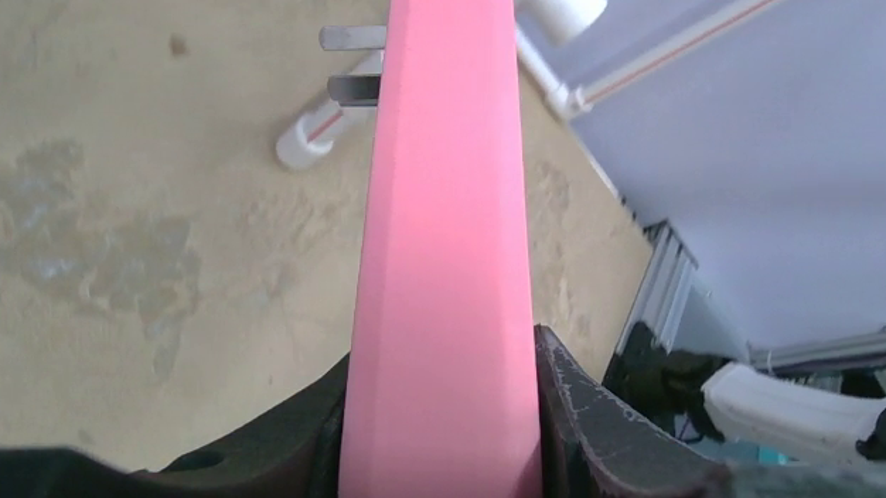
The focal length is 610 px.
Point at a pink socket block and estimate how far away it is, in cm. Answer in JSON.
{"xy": [440, 470], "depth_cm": 8.7}
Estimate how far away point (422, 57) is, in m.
0.13
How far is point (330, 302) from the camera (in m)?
0.51
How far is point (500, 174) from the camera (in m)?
0.12
